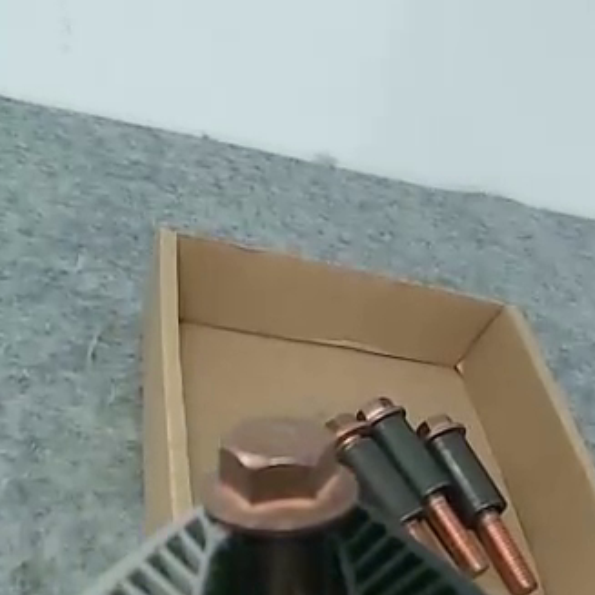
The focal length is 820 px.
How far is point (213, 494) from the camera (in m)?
0.113
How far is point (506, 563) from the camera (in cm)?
29.4
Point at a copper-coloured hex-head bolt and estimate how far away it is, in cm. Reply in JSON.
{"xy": [475, 490], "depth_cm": 30.1}
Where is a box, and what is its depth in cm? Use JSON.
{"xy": [253, 333], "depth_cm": 34.6}
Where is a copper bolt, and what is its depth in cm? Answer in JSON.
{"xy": [459, 544], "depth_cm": 29.1}
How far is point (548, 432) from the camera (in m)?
0.321
